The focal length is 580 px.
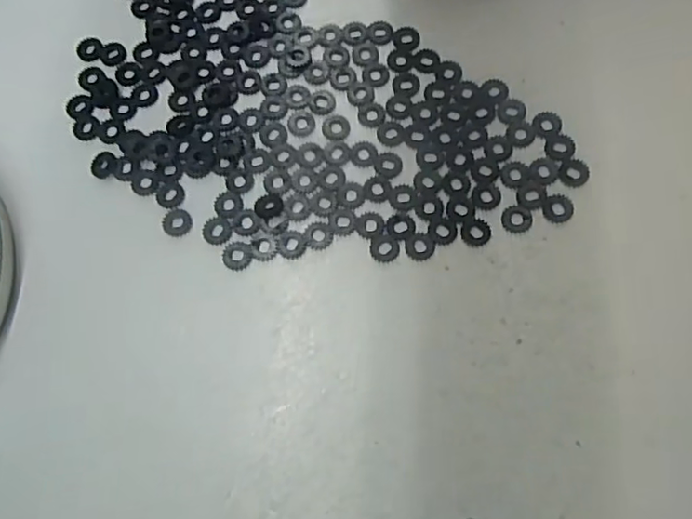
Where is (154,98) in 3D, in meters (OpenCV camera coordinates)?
(-0.077, -0.065, 0.234)

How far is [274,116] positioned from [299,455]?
0.415ft

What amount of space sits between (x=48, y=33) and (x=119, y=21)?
30 mm

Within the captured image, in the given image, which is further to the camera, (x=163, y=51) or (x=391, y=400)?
(x=163, y=51)

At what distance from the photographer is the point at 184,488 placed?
193 mm

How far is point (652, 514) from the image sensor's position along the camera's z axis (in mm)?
182

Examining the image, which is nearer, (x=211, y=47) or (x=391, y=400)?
(x=391, y=400)

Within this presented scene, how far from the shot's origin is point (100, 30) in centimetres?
24.4

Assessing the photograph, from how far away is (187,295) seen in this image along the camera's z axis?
0.691ft

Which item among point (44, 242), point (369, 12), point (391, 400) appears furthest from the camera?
point (369, 12)

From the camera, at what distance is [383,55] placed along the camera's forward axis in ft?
0.771

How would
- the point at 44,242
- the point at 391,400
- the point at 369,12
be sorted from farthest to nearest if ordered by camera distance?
the point at 369,12 → the point at 44,242 → the point at 391,400

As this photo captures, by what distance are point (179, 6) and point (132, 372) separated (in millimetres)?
151

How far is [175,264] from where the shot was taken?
21.4 centimetres

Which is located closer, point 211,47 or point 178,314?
point 178,314

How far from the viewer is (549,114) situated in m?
0.220

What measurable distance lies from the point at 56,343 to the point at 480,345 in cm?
15.0

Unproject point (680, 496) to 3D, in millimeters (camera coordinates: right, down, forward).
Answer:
(105, 75, 184)

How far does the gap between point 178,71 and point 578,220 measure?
0.543 ft

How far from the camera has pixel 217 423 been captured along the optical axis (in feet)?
0.652

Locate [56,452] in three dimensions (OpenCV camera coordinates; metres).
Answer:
(-0.098, 0.066, 0.199)

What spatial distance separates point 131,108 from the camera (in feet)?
0.765

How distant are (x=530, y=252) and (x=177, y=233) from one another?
0.423 ft
